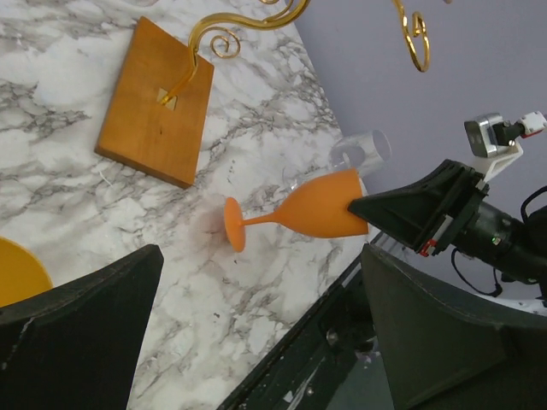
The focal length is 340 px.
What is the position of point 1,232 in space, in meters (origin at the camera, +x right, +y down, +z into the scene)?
(-0.249, 0.021, 0.299)

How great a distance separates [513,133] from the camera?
1.040 feet

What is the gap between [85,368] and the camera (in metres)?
0.090

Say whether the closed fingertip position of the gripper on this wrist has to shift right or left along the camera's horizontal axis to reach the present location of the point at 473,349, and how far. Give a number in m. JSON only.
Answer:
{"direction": "right", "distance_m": 0.046}

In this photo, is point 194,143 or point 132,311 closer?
point 132,311

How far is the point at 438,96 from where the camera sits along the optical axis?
690 millimetres

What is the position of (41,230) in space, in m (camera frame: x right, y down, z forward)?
(-0.228, 0.020, 0.321)

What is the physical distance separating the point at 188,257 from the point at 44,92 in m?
0.242

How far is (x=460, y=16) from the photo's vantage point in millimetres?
622

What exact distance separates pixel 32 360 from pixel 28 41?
0.416 meters

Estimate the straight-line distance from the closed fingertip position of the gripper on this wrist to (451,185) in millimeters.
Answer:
262

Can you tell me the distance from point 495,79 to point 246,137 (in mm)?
484

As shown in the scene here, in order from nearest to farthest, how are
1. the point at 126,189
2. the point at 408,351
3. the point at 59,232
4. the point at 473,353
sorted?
the point at 473,353, the point at 408,351, the point at 59,232, the point at 126,189

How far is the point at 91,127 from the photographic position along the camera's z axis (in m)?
0.381

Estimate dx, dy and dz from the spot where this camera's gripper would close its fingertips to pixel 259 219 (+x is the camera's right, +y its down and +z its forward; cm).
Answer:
(-1.5, -0.6, 29.0)

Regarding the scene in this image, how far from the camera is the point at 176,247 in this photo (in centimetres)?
41.8

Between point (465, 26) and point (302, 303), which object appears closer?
point (302, 303)

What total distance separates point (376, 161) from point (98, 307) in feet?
1.511

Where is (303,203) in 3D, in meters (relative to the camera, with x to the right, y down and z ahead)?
(0.032, -0.006, 0.396)

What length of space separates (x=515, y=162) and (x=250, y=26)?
23.33 inches

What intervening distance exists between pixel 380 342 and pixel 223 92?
1.657 feet

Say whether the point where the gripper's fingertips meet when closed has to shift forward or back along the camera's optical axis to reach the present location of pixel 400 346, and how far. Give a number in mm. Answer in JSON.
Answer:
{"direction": "back", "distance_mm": 45}

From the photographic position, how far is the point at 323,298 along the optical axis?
1.960 feet

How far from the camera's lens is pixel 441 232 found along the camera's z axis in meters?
0.332

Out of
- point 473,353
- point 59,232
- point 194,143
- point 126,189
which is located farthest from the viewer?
point 194,143

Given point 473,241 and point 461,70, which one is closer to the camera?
point 473,241

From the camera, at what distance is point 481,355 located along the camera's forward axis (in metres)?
0.063
